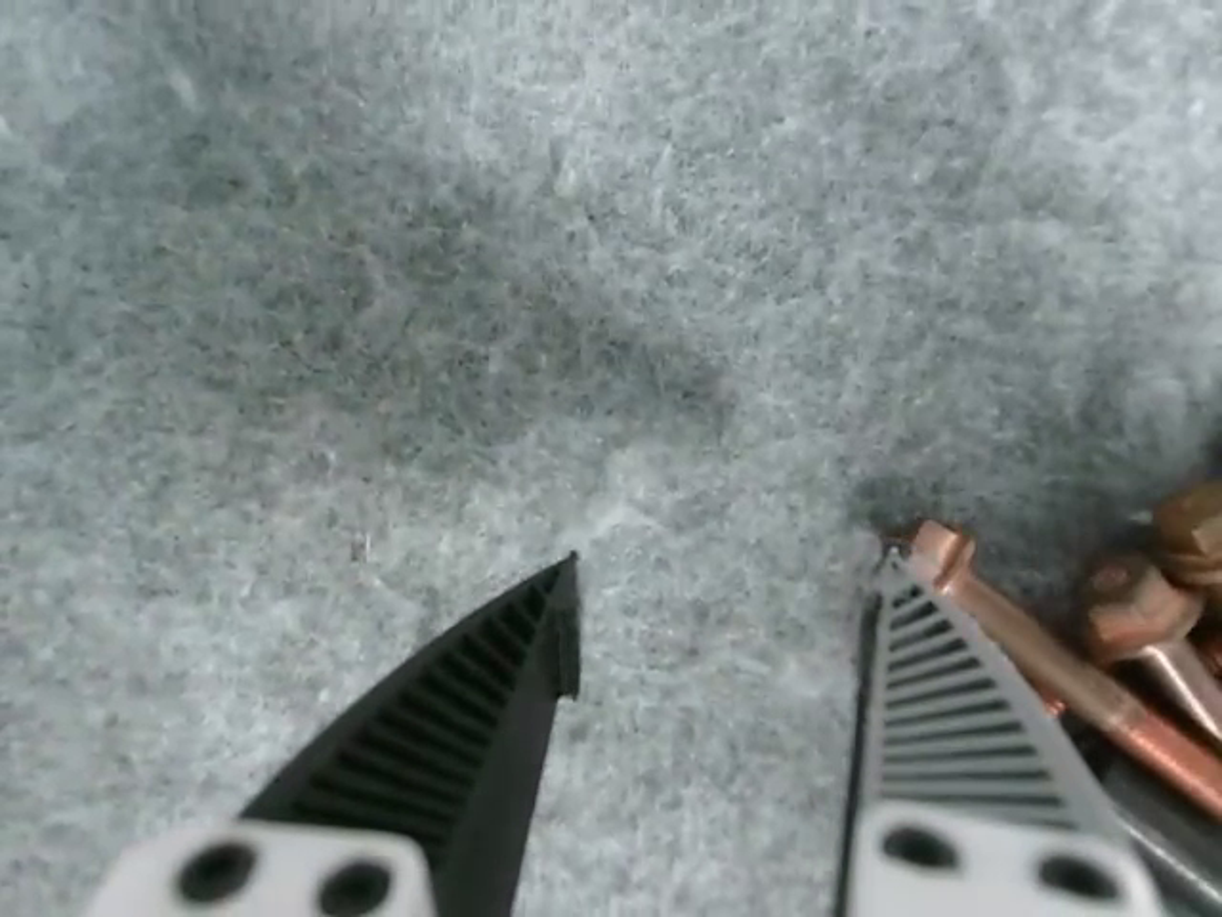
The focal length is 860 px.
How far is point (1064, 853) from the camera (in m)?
0.07
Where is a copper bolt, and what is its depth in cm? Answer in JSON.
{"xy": [1138, 619], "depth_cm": 14.2}
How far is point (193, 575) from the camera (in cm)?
15.8
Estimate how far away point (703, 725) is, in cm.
16.0
